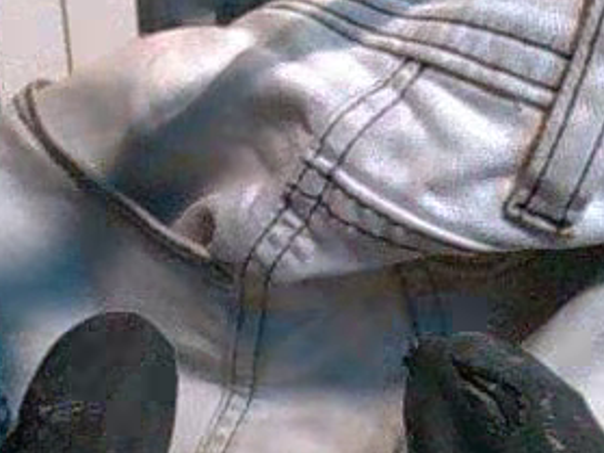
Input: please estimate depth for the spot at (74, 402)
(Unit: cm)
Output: 7.4
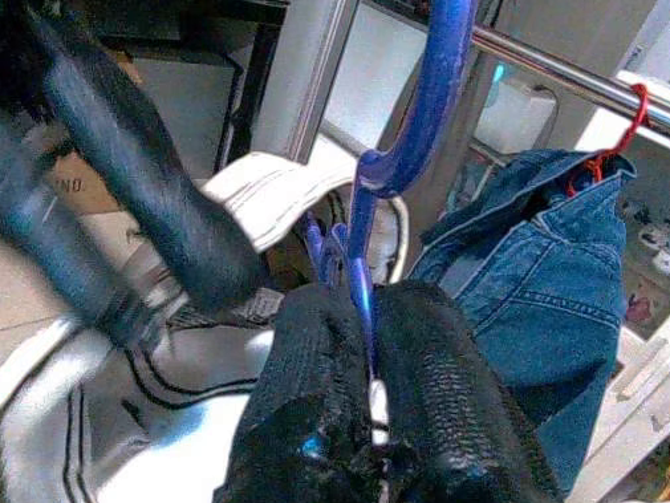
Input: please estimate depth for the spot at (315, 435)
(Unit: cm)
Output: 6.0
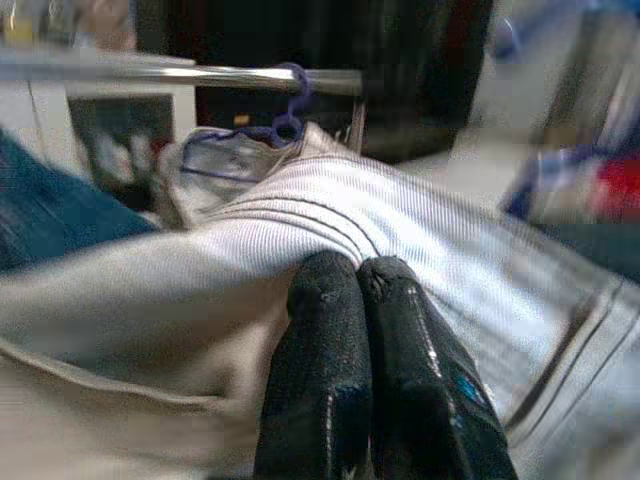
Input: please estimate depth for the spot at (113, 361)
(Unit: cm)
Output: 10.0
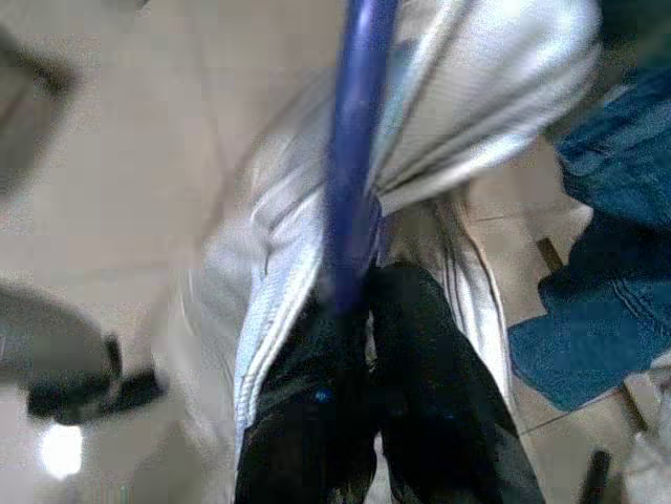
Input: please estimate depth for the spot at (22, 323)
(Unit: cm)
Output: 33.9
